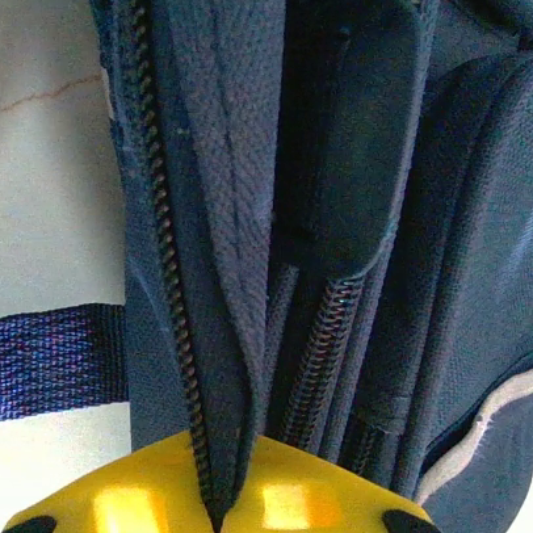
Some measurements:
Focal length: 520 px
Operator question: is the zipper located at <141, 70> on the right of the gripper? Return a boolean.
False
How far am I from the backpack located at <369, 146>, measured at the fingertips? (in inches)
Approx. 2.5 in
What is the depth value of the zipper located at <141, 70>? (in inches)
Approx. 2.5 in
On the wrist camera, does the arm need to shift up or down to be pointed dead at the zipper located at <141, 70>?
Up
